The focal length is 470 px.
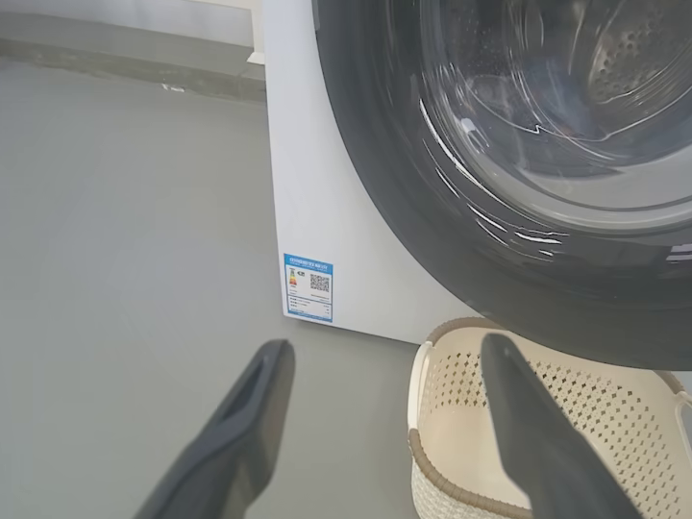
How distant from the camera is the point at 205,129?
46.21 inches

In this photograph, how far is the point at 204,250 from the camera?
0.810 m

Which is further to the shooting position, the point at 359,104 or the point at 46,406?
the point at 46,406

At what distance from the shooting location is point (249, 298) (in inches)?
28.50

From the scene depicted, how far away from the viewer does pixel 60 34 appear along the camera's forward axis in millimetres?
1402

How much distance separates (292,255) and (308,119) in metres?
0.181

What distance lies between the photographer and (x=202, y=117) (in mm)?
1229

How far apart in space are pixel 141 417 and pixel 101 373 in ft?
0.301

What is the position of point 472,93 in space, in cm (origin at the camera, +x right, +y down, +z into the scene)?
(11.8, -15.6, 43.6)

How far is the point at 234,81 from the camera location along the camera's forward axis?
1.272m

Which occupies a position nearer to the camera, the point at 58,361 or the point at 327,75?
the point at 327,75

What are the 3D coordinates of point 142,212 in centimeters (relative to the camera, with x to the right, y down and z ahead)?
(-36.2, -8.2, 88.9)

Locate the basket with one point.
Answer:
[458, 498]

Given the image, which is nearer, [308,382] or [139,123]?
[308,382]

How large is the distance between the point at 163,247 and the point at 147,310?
14.6 centimetres

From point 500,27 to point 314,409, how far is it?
45.7cm

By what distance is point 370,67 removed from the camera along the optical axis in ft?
1.331

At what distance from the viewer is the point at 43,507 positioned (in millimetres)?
482
